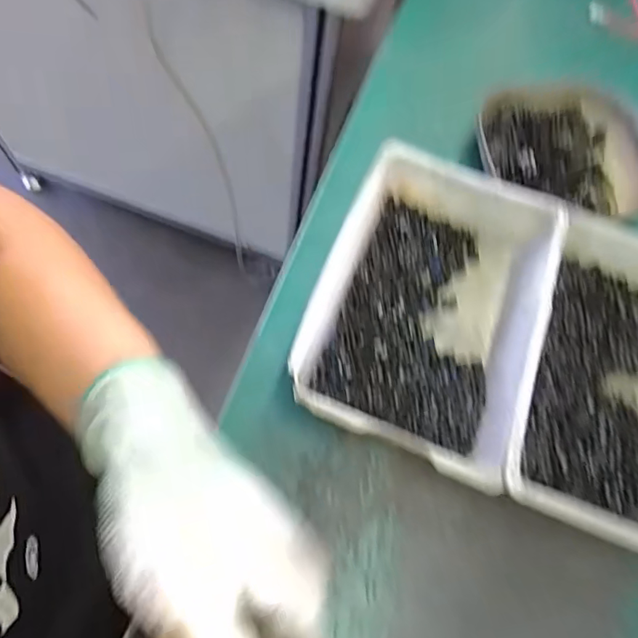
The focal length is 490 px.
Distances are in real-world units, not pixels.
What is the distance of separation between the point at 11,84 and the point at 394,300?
80.3 cm

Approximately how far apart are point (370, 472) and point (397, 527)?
0.037 m

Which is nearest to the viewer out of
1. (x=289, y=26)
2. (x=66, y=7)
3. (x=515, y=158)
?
(x=515, y=158)

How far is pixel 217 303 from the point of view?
105.9 cm

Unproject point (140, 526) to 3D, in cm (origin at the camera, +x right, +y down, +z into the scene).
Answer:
(-6.4, 7.4, 17.3)

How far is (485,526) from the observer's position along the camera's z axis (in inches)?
12.07

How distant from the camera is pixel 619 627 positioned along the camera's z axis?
287mm

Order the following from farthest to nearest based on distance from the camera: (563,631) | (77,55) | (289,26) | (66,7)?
(77,55)
(66,7)
(289,26)
(563,631)

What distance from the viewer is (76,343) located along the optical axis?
0.273 metres

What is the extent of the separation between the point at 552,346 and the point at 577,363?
0.023 m

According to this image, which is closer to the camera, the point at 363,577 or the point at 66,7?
the point at 363,577

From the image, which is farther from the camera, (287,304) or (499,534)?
(287,304)

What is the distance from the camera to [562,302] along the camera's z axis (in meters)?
0.350

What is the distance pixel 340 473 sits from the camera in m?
0.316

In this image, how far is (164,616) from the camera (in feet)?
0.524

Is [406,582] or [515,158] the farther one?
[515,158]

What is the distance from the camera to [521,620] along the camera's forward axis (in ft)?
0.942

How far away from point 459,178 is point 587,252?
0.112 meters

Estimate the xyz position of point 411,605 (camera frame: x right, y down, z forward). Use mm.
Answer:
(55, 171, 290)

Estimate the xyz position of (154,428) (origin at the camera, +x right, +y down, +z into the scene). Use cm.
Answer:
(-6.7, 4.4, 19.7)

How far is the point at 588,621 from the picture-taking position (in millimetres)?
287

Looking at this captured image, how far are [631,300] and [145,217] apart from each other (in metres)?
0.921

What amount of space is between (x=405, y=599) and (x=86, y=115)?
0.856 m
